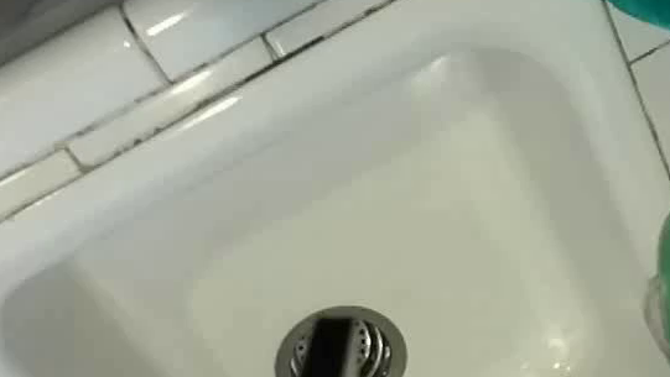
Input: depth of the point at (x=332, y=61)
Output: 460 mm
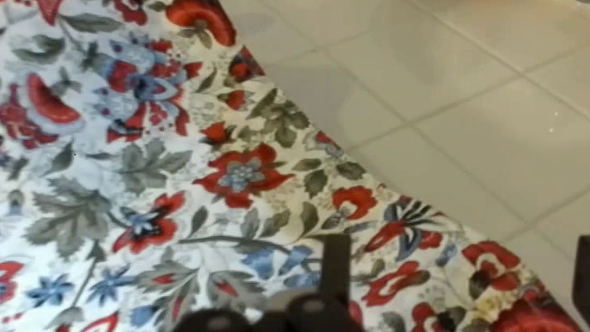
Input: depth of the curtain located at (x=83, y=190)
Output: 309 mm
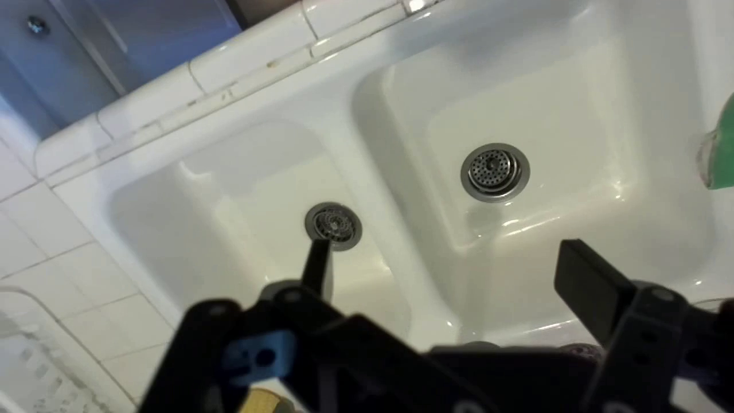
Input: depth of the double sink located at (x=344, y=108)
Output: 502 mm
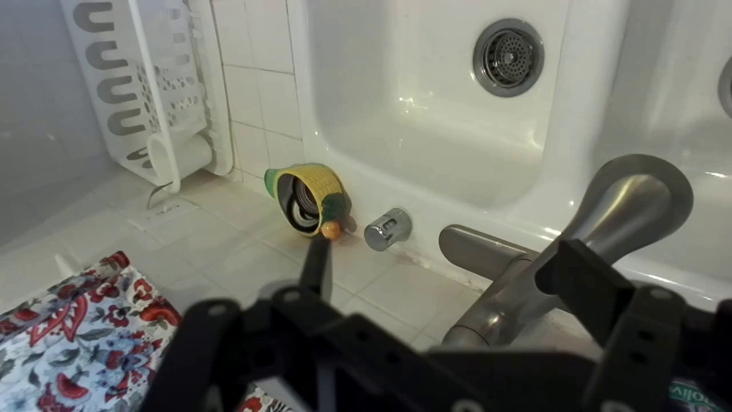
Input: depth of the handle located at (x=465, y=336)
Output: 388 mm
